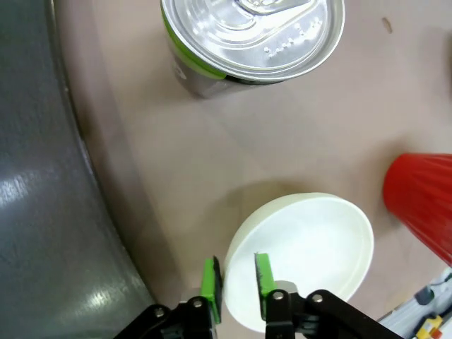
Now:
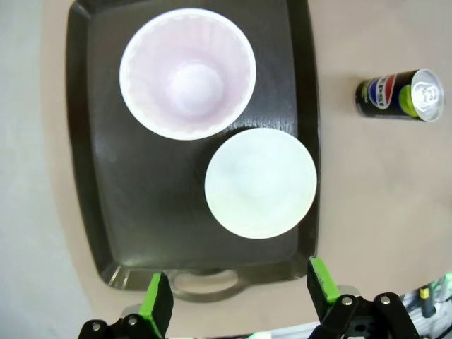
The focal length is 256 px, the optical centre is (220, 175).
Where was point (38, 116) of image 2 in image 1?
out of view
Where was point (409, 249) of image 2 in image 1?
[389, 256]
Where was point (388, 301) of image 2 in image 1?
on the gripper
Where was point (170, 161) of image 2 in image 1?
out of view
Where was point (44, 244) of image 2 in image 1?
out of view
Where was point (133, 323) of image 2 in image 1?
on the gripper
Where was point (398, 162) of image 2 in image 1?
[344, 136]
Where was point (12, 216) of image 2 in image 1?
out of view
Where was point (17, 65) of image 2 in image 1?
out of view
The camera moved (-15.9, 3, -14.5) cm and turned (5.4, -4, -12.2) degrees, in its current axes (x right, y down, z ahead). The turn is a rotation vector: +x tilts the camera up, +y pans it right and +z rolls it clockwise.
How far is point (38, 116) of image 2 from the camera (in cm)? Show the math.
In image 1: out of view, so can't triangulate
Depth by eye ~ 25.2 cm
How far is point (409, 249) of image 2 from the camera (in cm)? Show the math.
In image 1: (389, 256)
Lens distortion: too large to triangulate
Depth by eye ~ 38.2 cm
